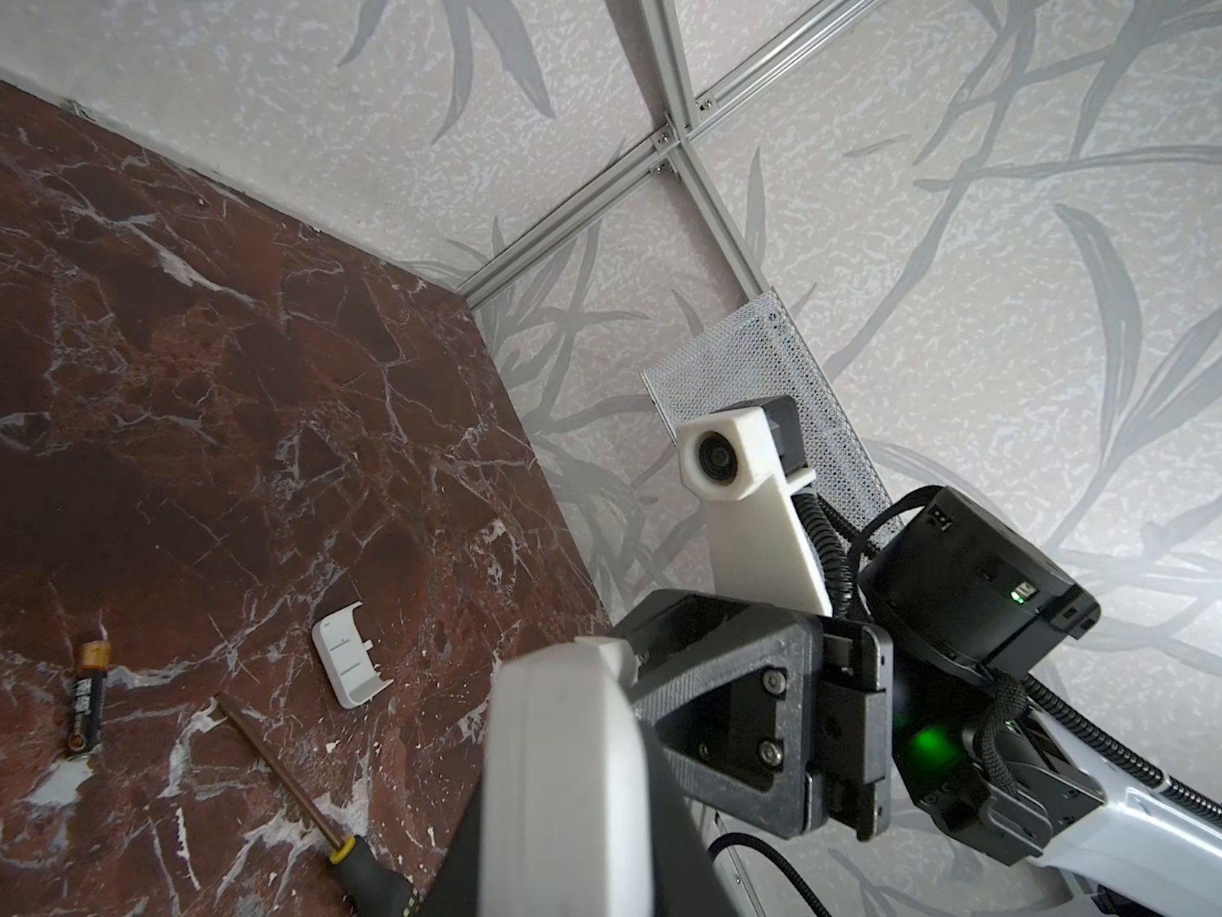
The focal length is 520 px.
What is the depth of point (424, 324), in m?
0.627
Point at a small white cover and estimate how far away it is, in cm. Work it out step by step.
Pixel: (350, 652)
Edge pixels: (333, 612), (366, 701)
Span in the image = sqrt((366 - 333)^2 + (701 - 612)^2) = 95 px
Real span ≈ 5.7 cm
Distance = focal length * real span / span in the image = 520 * 5.7 / 95 = 31.2 cm
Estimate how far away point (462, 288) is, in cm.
80.0
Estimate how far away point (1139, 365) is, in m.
0.562
